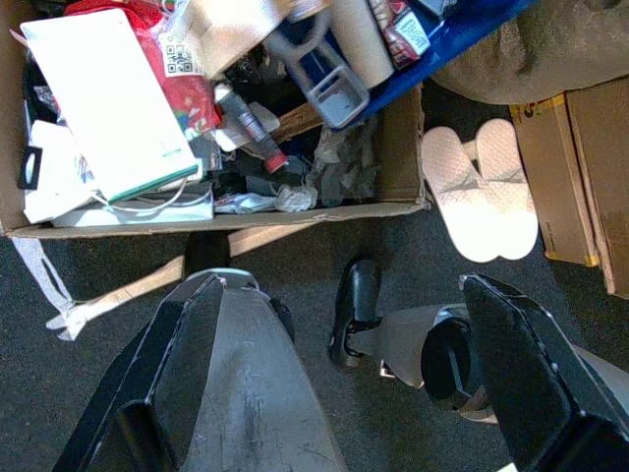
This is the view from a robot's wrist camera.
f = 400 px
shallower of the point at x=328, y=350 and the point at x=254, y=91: the point at x=254, y=91
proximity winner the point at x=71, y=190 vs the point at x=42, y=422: the point at x=71, y=190
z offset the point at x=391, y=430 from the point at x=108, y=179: 27.7cm
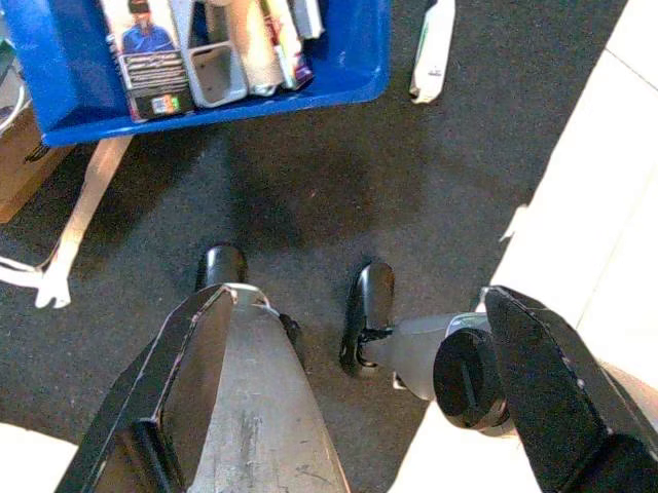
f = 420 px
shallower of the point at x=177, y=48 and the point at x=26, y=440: the point at x=177, y=48
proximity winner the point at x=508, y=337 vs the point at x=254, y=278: the point at x=508, y=337
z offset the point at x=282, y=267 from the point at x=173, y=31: 30.3cm
